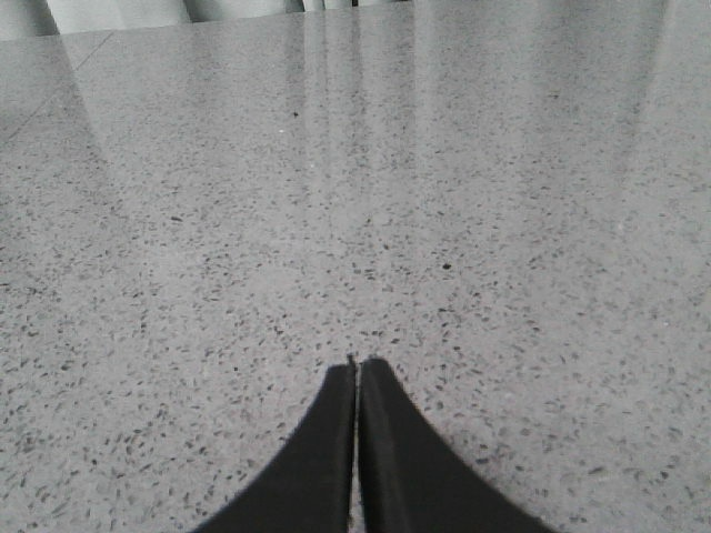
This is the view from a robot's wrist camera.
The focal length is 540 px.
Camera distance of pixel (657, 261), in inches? 8.1 in.
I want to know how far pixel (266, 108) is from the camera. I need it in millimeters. 355 mm.
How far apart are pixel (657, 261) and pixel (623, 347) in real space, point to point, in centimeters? 5.0 cm.
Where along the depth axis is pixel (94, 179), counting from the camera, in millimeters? 291 mm.
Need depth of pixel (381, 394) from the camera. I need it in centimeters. 9.6 cm.
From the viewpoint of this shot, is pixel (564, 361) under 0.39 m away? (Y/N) Y.
